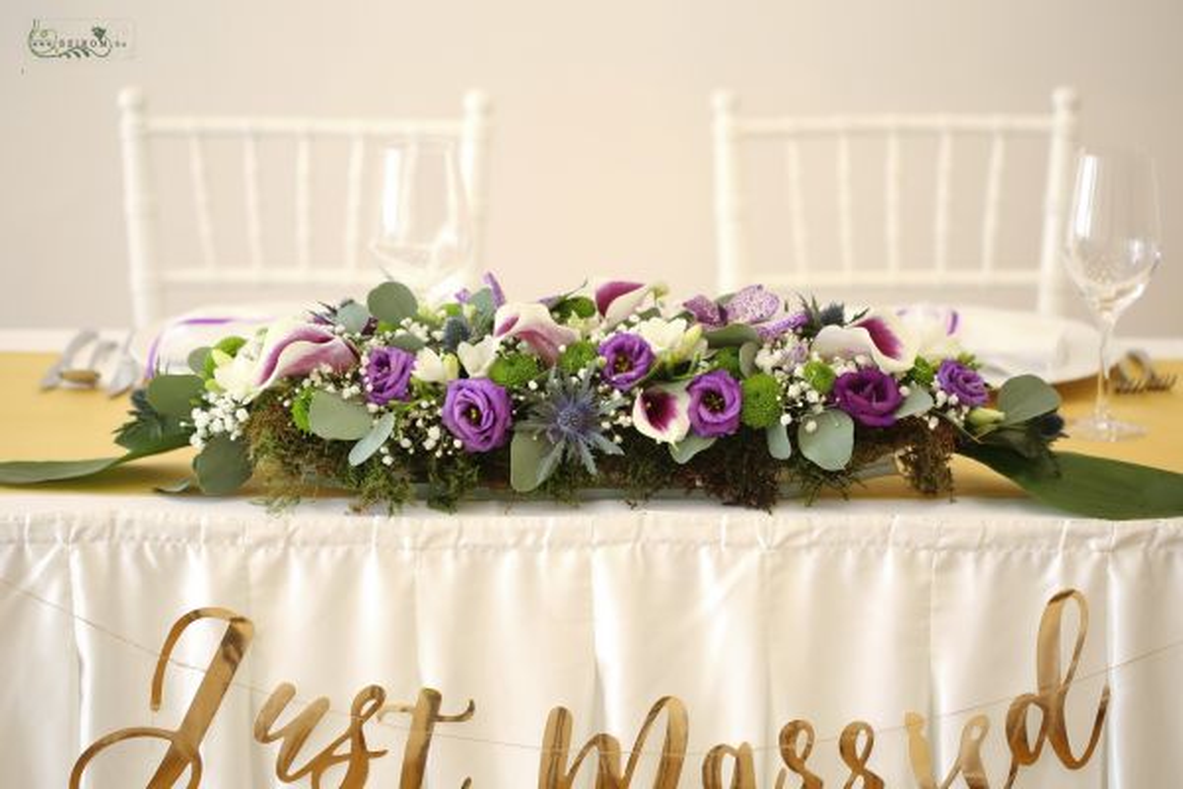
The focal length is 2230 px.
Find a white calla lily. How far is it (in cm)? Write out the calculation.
Location: (870, 342)
Edges: (817, 338), (915, 346)
Apparent size = √((915 − 817)² + (346 − 338)²) = 98 px
Actual size ≈ 6.6 cm
Depth = focal length × actual size ÷ apparent size = 2230 × 6.6 ÷ 98 = 150.2 cm
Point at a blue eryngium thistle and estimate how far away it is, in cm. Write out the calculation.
Location: (570, 421)
Edges: (568, 377), (572, 460)
Apparent size = √((572 − 568)² + (460 − 377)²) = 83 px
Actual size ≈ 5.4 cm
Depth = focal length × actual size ÷ apparent size = 2230 × 5.4 ÷ 83 = 145.1 cm
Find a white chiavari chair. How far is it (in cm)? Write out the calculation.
Location: (253, 198)
Edges: (127, 221), (482, 162)
Apparent size = √((482 − 127)² + (221 − 162)²) = 360 px
Actual size ≈ 40.7 cm
Depth = focal length × actual size ÷ apparent size = 2230 × 40.7 ÷ 360 = 252.1 cm
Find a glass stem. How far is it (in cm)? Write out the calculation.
Location: (1105, 371)
Edges: (1101, 427), (1107, 310)
Apparent size = √((1107 − 1101)² + (427 − 310)²) = 117 px
Actual size ≈ 8.9 cm
Depth = focal length × actual size ÷ apparent size = 2230 × 8.9 ÷ 117 = 169.6 cm
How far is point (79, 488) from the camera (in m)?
1.539
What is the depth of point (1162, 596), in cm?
148.8
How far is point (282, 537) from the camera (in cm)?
146.4
